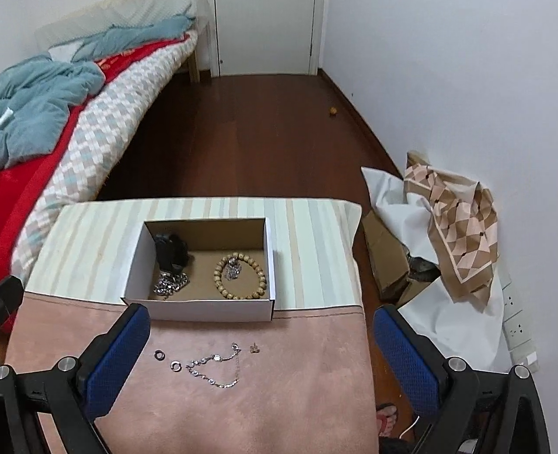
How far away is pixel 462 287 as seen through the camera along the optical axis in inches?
22.82

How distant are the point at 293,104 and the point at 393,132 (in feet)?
2.596

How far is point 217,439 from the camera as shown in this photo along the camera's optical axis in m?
0.232

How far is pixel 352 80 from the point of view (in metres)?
1.522

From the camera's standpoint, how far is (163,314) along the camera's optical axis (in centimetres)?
30.3

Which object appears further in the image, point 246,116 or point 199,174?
point 246,116

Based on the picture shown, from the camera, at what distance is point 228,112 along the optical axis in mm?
1575

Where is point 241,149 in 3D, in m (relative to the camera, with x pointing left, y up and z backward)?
(0.185, 0.392, -1.316)

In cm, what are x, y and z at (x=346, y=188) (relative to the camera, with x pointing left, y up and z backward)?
(-30.1, 17.1, -117.7)

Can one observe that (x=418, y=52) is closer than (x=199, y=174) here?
Yes

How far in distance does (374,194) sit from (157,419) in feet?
2.857

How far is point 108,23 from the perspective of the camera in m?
1.310

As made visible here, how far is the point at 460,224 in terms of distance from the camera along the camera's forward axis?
0.635m

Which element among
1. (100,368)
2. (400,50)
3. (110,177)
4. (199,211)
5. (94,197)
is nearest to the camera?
(100,368)

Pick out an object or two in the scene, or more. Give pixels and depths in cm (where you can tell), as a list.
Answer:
- pink cloth [228, 422]: 24.8 cm
- open white cardboard box [202, 312]: 30.1 cm
- wooden bead bracelet [239, 277]
- tiny brown earring [254, 348]: 30.9 cm
- silver chain bracelet [215, 369]
- heaped silver chain [171, 284]

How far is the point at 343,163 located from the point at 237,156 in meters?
0.526

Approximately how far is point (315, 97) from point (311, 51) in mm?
571

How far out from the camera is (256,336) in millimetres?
321
